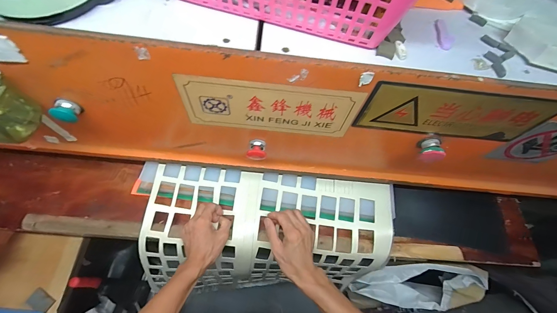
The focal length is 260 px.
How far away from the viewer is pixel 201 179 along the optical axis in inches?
23.86

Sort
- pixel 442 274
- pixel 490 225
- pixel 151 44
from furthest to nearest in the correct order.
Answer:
pixel 442 274 > pixel 490 225 > pixel 151 44

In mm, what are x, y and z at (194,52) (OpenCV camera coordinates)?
(-102, -126, 313)

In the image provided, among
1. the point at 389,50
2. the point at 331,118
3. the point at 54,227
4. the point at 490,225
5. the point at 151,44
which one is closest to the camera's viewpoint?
the point at 151,44

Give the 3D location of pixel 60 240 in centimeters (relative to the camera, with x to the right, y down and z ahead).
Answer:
(-64.4, 24.8, 76.3)

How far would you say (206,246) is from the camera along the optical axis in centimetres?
51.2

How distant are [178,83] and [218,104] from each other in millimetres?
65

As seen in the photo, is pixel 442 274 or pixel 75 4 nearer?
pixel 75 4

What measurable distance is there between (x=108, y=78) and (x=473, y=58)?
51.3cm

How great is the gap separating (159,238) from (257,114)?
36.2 cm

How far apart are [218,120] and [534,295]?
1.43m

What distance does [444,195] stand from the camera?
764 mm

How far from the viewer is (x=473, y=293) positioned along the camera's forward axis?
0.90m

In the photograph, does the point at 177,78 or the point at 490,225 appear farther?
the point at 490,225

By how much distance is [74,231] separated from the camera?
56.0cm

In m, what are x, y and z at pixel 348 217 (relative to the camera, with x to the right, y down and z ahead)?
(0.160, 0.141, 0.594)

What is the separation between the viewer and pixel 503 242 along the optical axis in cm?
66.1

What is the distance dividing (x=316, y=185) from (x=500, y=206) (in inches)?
19.84

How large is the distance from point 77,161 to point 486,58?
847mm

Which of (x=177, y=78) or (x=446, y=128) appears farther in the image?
(x=446, y=128)

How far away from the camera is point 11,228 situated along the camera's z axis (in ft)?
1.91

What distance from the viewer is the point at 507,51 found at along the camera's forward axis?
369 mm

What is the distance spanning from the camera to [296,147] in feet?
1.94
